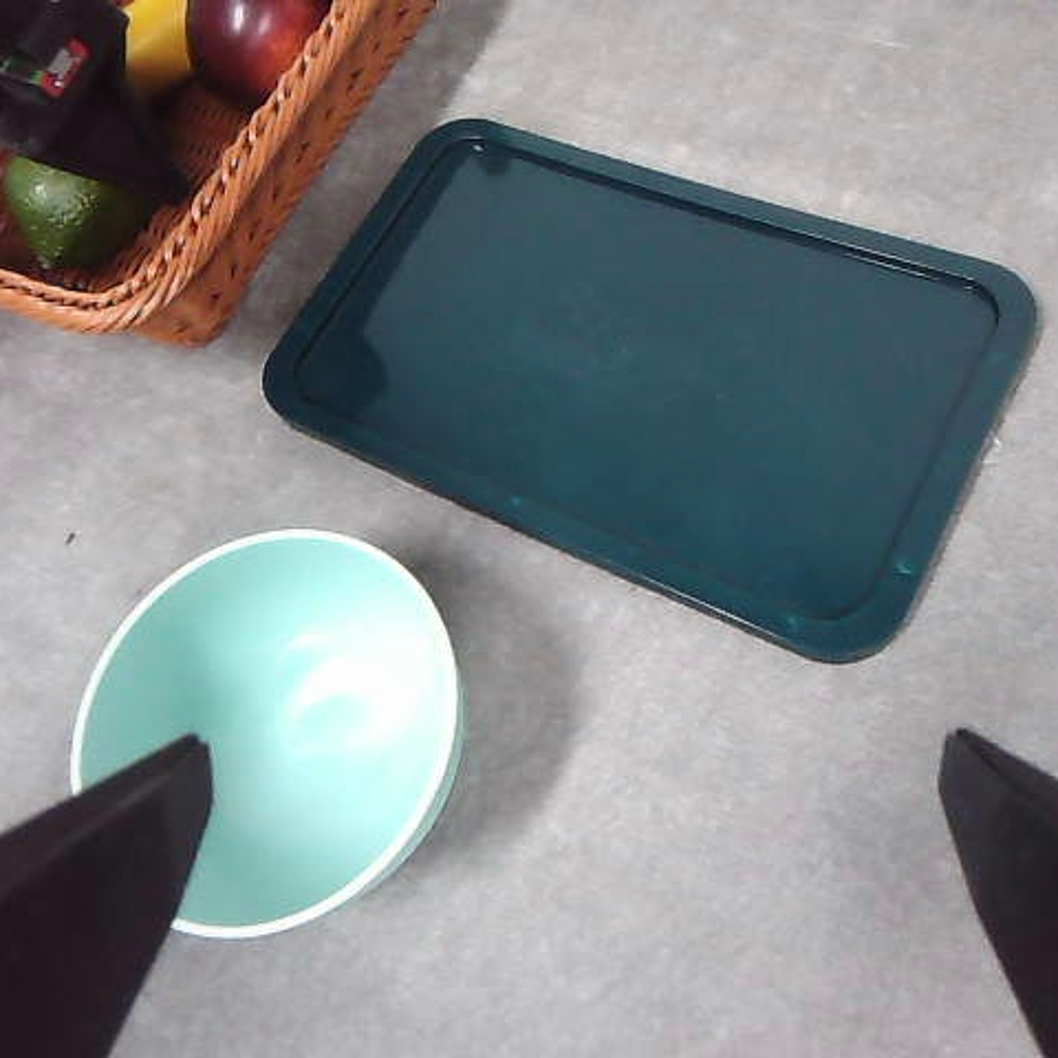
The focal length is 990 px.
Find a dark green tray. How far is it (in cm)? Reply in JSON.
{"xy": [668, 375], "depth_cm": 37.4}
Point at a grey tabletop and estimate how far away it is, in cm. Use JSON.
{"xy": [735, 838], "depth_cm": 30.7}
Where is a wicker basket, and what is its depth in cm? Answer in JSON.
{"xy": [208, 245], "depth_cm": 37.4}
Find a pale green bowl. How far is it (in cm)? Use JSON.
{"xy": [274, 730], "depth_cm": 34.4}
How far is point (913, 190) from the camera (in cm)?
39.0
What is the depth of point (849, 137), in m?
0.405
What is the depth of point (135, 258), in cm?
45.1
